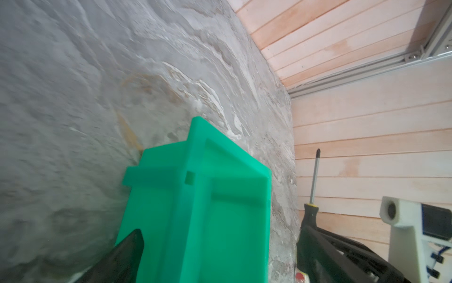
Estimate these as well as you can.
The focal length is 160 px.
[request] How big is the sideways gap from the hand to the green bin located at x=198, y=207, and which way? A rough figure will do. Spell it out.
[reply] left: one inch
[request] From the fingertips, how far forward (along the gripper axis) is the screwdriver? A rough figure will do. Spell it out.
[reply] four inches
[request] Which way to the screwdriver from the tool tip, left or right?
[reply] right
